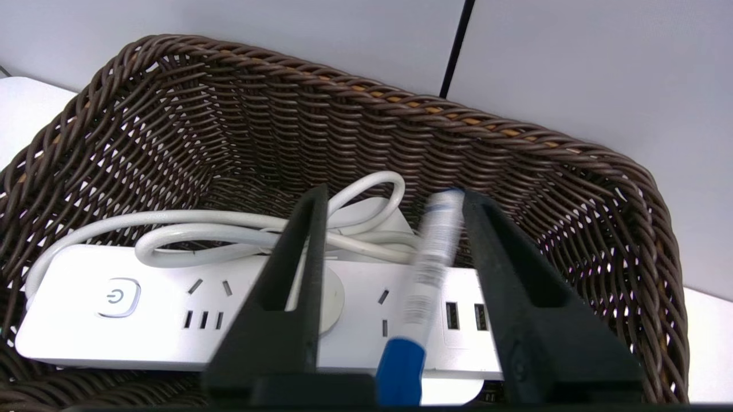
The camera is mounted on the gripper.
Range to point (174,156)?
24.3 centimeters.
For this image, determine the depth of point (115,385).
16.3 centimeters.
Need depth of point (207,269) from the camera.
16.6 centimeters.
Looking at this photo, what's the depth of point (29,303)?
16.0 centimeters.
